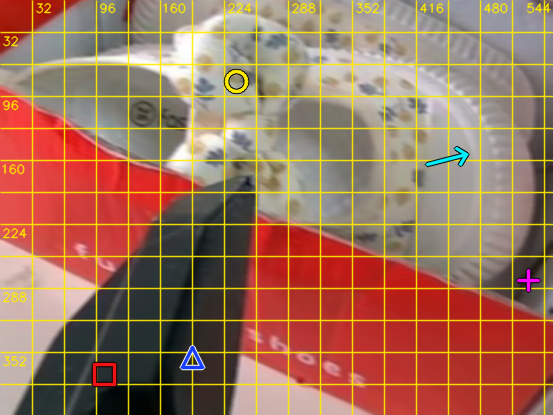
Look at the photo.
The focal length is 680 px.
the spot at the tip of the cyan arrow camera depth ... 0.16 metres.
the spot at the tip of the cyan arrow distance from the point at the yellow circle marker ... 0.06 metres.
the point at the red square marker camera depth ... 0.07 metres.
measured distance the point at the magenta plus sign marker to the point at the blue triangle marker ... 0.15 metres.
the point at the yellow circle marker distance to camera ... 0.15 metres.
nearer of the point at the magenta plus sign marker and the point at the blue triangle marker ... The point at the blue triangle marker.
